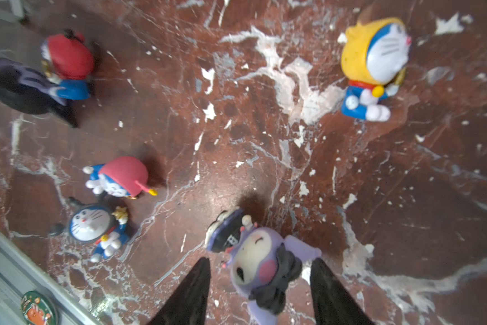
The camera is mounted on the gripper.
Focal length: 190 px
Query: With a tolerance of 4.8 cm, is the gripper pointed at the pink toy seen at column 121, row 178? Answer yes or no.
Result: no
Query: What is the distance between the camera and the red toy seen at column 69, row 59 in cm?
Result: 14
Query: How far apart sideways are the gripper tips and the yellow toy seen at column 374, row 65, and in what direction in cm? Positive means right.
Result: +5
